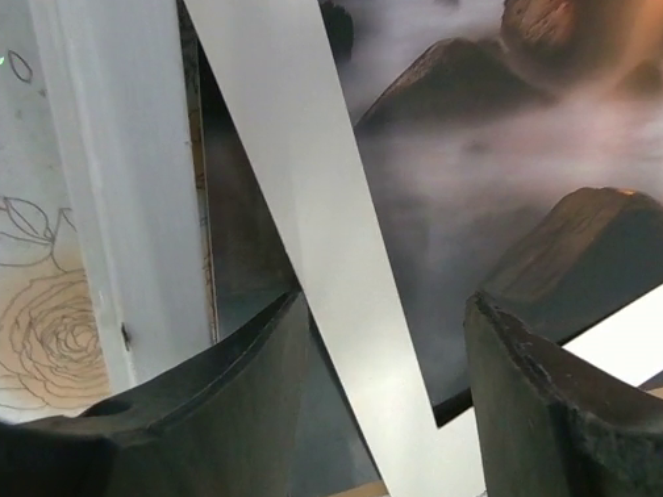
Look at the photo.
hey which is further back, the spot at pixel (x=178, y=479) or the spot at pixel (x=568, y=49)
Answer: the spot at pixel (x=568, y=49)
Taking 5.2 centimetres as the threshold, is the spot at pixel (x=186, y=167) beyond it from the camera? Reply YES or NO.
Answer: YES
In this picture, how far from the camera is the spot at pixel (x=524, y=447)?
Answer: 8.2 centimetres
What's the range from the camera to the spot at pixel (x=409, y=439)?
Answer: 20.2 centimetres
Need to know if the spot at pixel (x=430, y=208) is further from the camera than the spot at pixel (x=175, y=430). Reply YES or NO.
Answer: YES
